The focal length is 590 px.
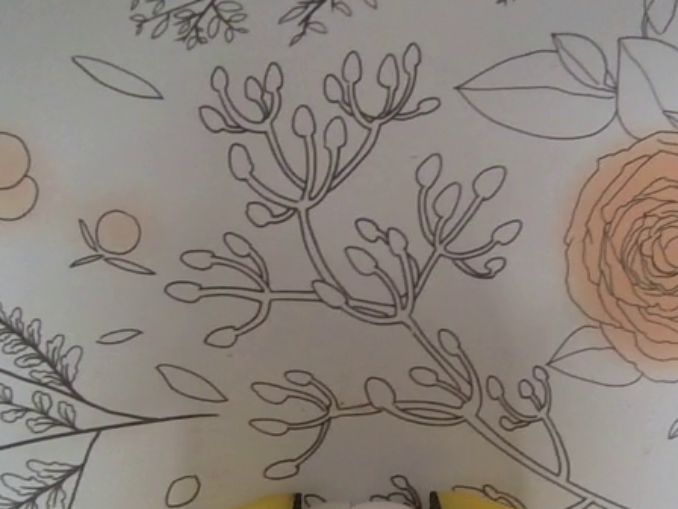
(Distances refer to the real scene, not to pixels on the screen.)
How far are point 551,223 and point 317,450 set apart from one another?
5.2cm

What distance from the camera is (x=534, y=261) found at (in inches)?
3.70

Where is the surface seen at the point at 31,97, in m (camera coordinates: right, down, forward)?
(-0.046, -0.023, 0.091)

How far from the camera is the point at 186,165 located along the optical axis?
92mm

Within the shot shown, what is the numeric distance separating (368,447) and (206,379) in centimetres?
2.8

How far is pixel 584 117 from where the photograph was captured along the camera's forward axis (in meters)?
0.095

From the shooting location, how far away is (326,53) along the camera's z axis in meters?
0.093

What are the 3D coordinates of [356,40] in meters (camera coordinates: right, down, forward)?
(0.003, -0.033, 0.093)

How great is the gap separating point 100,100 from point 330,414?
0.194ft

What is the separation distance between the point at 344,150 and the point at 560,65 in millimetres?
37

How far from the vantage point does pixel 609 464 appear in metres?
0.094

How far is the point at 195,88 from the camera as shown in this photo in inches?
3.62

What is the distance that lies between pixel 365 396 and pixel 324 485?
16 mm

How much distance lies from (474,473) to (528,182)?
48mm

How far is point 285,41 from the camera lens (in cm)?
9.3

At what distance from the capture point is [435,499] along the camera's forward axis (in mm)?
84

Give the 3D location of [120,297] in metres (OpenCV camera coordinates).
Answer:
(-0.033, 0.007, 0.091)

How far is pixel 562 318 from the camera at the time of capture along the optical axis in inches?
3.70
